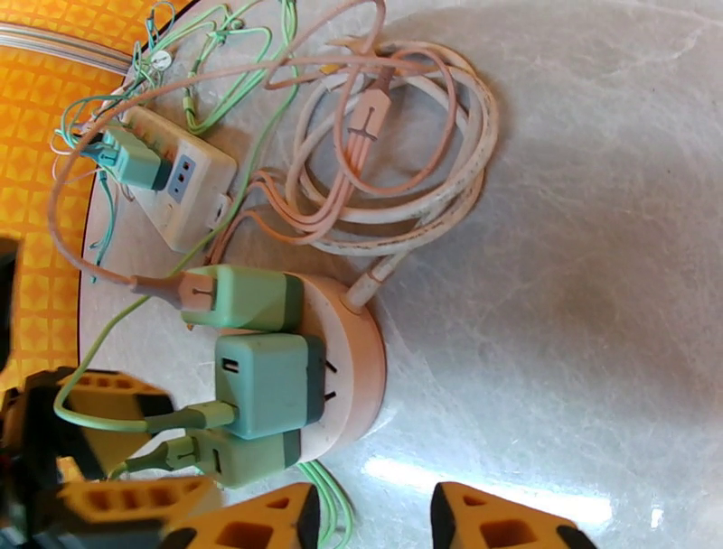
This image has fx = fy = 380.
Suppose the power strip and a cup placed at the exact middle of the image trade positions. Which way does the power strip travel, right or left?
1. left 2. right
2
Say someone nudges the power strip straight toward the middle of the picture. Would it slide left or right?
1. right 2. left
1
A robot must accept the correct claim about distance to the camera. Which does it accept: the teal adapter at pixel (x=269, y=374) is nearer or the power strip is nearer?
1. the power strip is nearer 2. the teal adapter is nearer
2
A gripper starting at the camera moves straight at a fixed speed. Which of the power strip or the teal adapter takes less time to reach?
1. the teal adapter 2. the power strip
1
